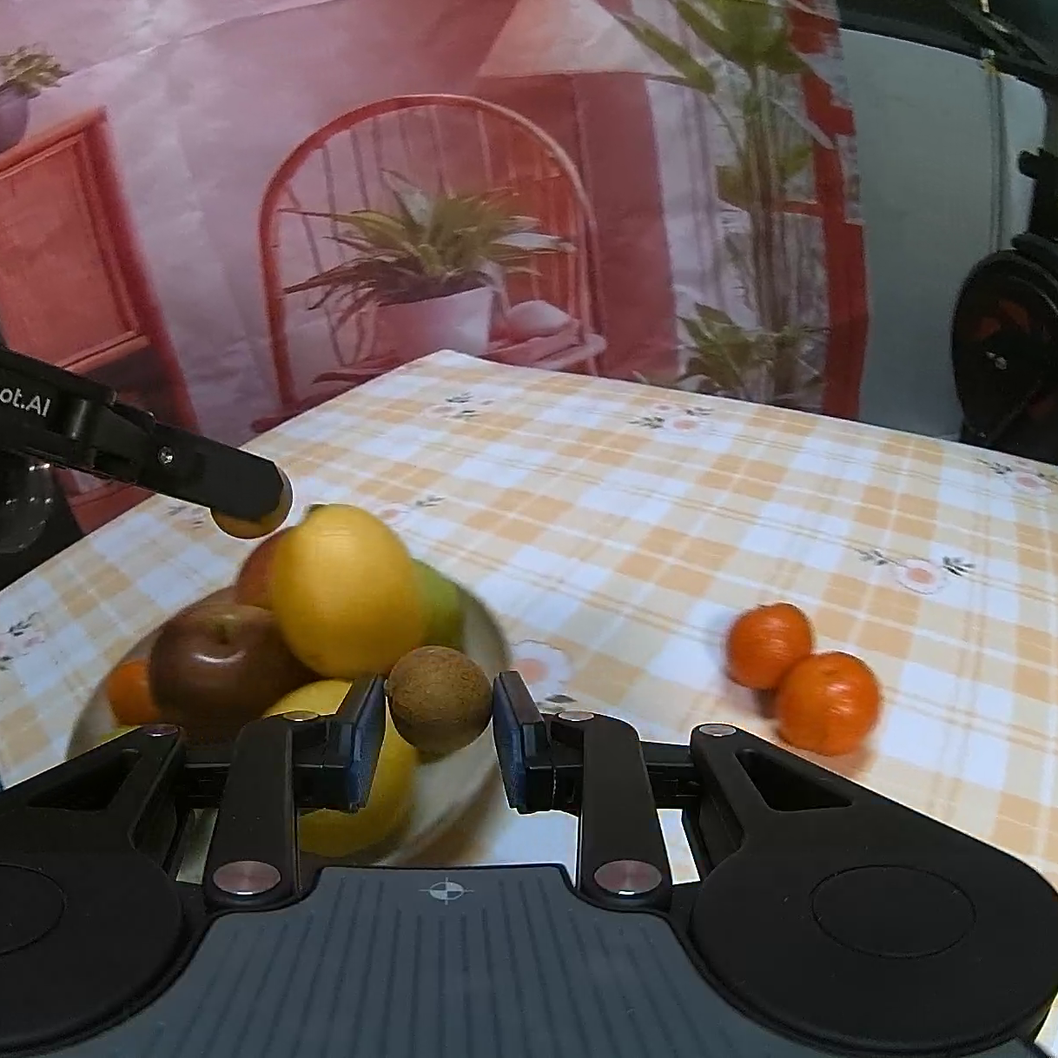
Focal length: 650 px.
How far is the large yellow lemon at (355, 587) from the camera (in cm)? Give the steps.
Real span ≈ 5.2 cm
Opposite edges: (271, 600), (418, 579)
Span in pixels = √((418 - 271)² + (600 - 579)²) = 148 px
Distance from the camera = focal length × real span / span in pixels = 650 × 5.2 / 148 = 22.8 cm
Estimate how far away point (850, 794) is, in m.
0.064
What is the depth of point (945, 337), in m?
1.133
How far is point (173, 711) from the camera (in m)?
0.220
